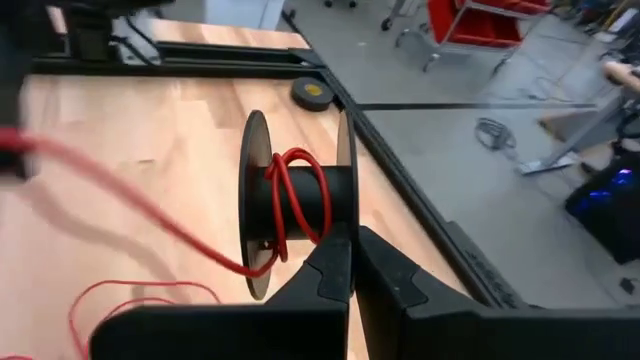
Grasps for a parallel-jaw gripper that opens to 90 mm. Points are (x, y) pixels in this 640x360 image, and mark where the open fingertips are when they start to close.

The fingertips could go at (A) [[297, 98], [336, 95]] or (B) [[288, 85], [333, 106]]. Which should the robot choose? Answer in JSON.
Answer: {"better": "B", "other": "finger_hits_object"}

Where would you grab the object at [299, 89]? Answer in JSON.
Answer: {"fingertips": [[287, 87], [334, 105]]}

